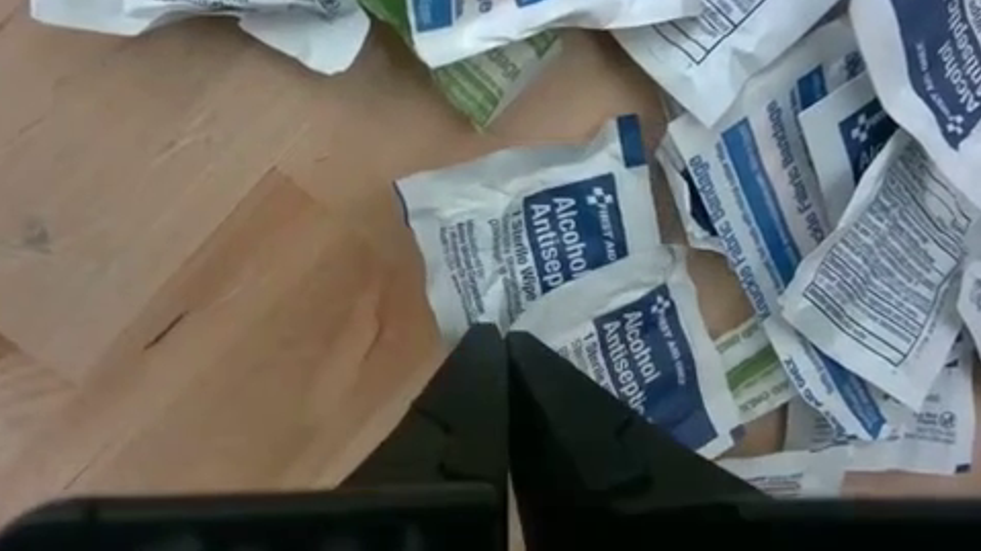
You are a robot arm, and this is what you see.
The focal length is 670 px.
The alcohol pad packet located at (529, 216) is approximately 26 millimetres in width.
The object referred to as the alcohol pad packet located at (529, 216) is roughly 45 millimetres long.
The distance between the camera and the alcohol pad packet located at (529, 216) comes out to 119 millimetres.
